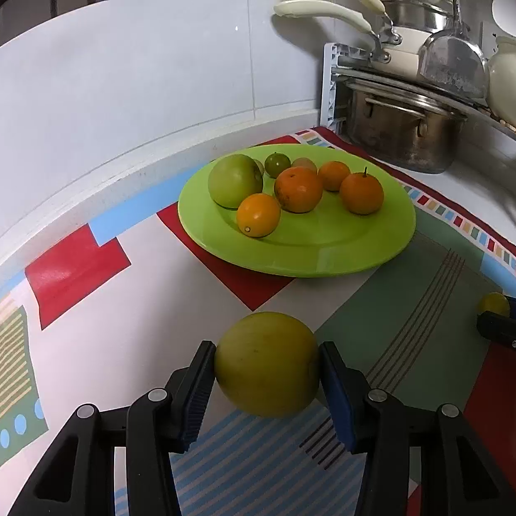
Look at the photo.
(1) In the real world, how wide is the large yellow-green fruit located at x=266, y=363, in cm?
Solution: 4.4
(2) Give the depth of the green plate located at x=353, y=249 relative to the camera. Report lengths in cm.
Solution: 17.9
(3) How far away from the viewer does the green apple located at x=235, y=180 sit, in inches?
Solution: 7.7
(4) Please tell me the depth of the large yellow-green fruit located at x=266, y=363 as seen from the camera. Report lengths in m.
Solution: 0.093
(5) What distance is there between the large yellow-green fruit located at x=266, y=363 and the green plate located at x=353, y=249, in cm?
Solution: 12.1
